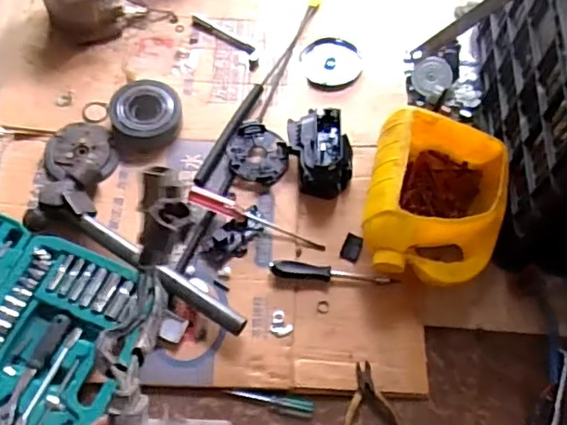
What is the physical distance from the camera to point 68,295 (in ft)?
2.486

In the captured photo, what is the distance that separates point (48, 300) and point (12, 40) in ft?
1.643

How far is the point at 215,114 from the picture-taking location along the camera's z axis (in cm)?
93.9

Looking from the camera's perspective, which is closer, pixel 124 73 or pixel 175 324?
pixel 175 324

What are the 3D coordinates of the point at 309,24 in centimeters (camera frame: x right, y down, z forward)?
(4.6, -32.4, 104.0)

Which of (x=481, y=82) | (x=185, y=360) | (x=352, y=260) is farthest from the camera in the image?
(x=481, y=82)

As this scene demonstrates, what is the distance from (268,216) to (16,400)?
392 mm

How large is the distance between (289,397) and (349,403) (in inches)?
2.96

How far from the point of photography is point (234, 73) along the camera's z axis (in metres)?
0.986

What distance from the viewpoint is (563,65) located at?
67.7 cm

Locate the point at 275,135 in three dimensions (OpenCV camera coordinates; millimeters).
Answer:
(-12, -116, 905)

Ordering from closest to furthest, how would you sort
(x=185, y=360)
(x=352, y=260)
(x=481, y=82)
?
(x=185, y=360) → (x=352, y=260) → (x=481, y=82)

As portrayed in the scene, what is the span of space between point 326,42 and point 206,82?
21.5cm

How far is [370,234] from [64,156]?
0.459 m

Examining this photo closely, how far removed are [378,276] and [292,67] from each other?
39.4 cm

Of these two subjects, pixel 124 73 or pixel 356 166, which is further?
pixel 124 73

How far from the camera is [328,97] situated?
38.45 inches

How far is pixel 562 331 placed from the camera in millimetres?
808

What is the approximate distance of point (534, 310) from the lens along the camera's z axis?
2.657ft

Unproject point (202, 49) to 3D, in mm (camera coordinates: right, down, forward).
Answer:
(-136, -272, 1008)

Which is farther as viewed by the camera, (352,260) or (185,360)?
(352,260)

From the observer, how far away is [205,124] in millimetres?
929

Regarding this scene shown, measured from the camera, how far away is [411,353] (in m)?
0.775
